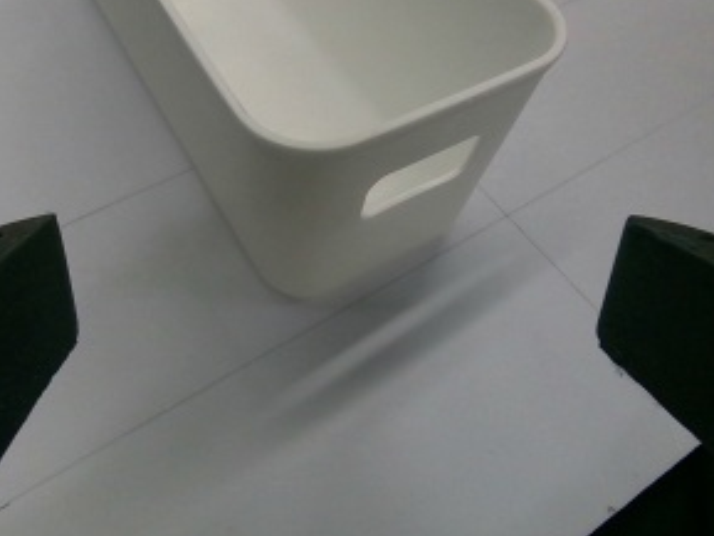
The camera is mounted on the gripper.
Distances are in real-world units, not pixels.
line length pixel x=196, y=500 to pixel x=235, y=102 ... 124 mm
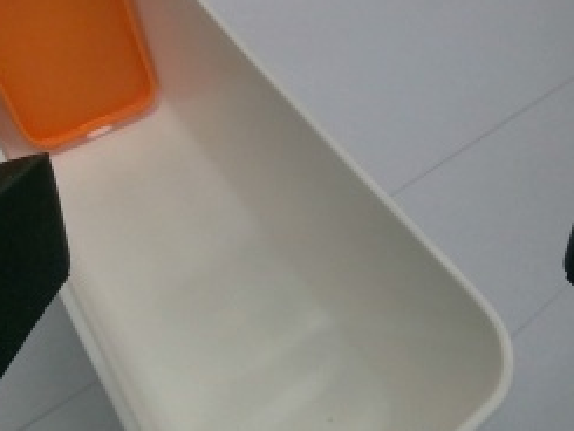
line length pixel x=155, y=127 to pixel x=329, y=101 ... 104 mm
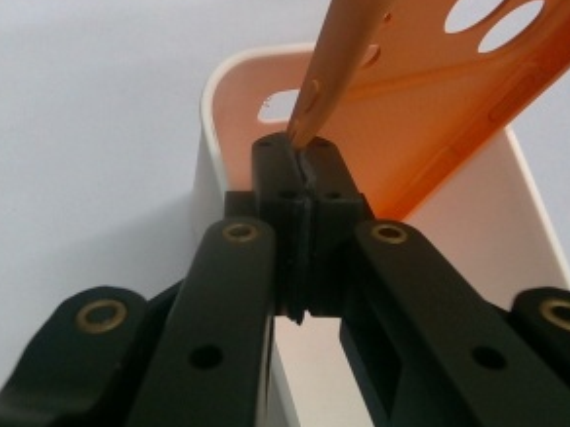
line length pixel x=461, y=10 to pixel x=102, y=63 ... 229 mm
